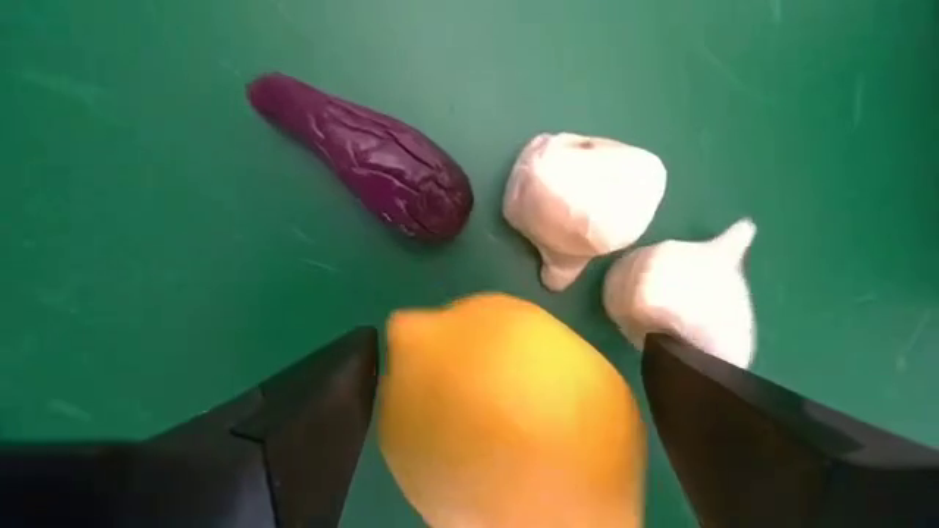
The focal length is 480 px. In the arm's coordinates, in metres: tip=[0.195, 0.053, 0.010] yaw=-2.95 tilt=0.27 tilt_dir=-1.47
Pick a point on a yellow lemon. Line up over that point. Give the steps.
Yellow lemon: pixel (514, 430)
Spot straight below the gripper: (516, 346)
Error right in the image ≈ -0.004 m
Error up in the image ≈ -0.008 m
Image right, in the arm's axes = (cos(yaw), sin(yaw)) = (cos(-2.95), sin(-2.95)) = (-0.982, -0.190)
Image up, in the arm's axes = (-sin(yaw), cos(yaw)) = (0.190, -0.982)
Move = error right × image right + error up × image up = -0.004 × (-0.982, -0.190) + (-0.008) × (0.190, -0.982) = (0.002, 0.009) m
Goal = tip + move = (0.195, 0.053) + (0.002, 0.009) = (0.197, 0.062) m
Distance to move = √(0.002² + 0.009²) = 0.009 m
Lined up before the move (within 0.02 m)? 0.009 < 0.02, so yes
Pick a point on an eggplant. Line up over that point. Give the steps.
Eggplant: pixel (405, 178)
Spot straight below the gripper: (516, 346)
Error right in the image ≈ -0.025 m
Error up in the image ≈ 0.038 m
Image right, in the arm's axes = (cos(yaw), sin(yaw)) = (cos(-2.95), sin(-2.95)) = (-0.982, -0.190)
Image up, in the arm's axes = (-sin(yaw), cos(yaw)) = (0.190, -0.982)
Move = error right × image right + error up × image up = -0.025 × (-0.982, -0.190) + 0.038 × (0.190, -0.982) = (0.032, -0.033) m
Goal = tip + move = (0.195, 0.053) + (0.032, -0.033) = (0.227, 0.020) m
Distance to move = √(0.032² + (-0.033)²) = 0.046 m
Lined up before the move (within 0.02 m)? 0.046 ≥ 0.02, so no
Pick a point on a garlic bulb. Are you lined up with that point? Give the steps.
Garlic bulb: pixel (584, 189)
Spot straight below the gripper: (516, 346)
Error right in the image ≈ 0.013 m
Error up in the image ≈ 0.036 m
Image right, in the arm's axes = (cos(yaw), sin(yaw)) = (cos(-2.95), sin(-2.95)) = (-0.982, -0.190)
Image up, in the arm's axes = (-sin(yaw), cos(yaw)) = (0.190, -0.982)
Move = error right × image right + error up × image up = 0.013 × (-0.982, -0.190) + 0.036 × (0.190, -0.982) = (-0.006, -0.038) m
Goal = tip + move = (0.195, 0.053) + (-0.006, -0.038) = (0.189, 0.015) m
Distance to move = √((-0.006)² + (-0.038)²) = 0.038 m
Lined up (within 0.02 m)? 0.038 ≥ 0.02, so no
